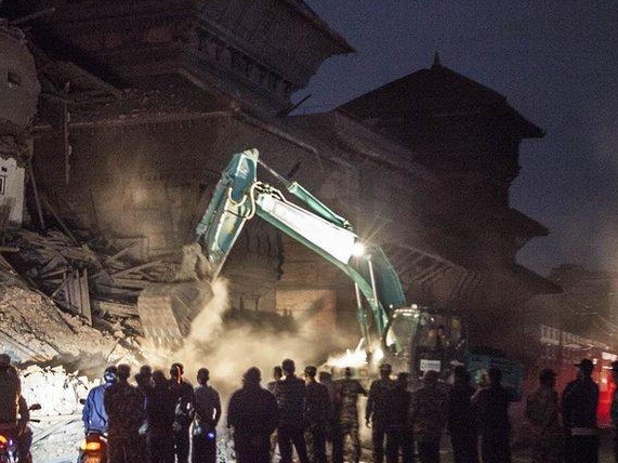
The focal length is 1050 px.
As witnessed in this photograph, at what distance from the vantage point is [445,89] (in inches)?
2119

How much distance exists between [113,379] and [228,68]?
2274 cm

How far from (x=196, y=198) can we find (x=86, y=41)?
7789mm

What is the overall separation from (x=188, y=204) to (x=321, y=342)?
650cm

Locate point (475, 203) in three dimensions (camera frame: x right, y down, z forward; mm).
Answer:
(7998, -1325, 51114)

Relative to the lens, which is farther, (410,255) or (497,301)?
(497,301)

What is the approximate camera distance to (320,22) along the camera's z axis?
128ft

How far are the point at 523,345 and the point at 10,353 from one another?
35.3m

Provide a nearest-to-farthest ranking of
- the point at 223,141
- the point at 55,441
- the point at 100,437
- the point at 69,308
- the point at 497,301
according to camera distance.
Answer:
the point at 100,437 → the point at 55,441 → the point at 69,308 → the point at 223,141 → the point at 497,301

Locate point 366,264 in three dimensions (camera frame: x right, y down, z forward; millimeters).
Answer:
(1243, 718, 22970)

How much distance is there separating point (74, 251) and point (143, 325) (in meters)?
2.98

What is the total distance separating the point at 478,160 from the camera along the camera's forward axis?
51772mm

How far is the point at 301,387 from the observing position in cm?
1508

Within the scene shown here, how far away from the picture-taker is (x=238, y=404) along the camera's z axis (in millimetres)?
12253

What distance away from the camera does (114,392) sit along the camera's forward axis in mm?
13127

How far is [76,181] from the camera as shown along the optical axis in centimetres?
3126

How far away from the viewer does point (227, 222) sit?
956 inches

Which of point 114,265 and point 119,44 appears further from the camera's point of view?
point 119,44

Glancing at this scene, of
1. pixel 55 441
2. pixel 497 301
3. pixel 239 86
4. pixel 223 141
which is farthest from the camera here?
pixel 497 301

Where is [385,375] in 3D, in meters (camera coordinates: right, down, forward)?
(1.21, 2.29, 16.71)

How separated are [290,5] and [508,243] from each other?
20745 millimetres

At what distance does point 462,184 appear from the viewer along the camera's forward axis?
5118 centimetres

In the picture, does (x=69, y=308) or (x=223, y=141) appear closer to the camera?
(x=69, y=308)
